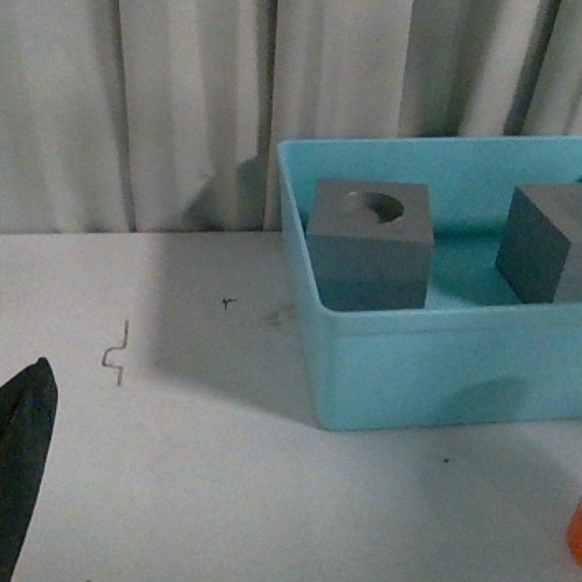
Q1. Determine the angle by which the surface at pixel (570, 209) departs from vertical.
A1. 83 deg

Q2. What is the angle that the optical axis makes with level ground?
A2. 37 deg

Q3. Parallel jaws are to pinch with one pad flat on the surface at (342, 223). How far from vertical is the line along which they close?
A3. 5 deg

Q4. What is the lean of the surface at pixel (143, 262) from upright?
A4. 90 deg

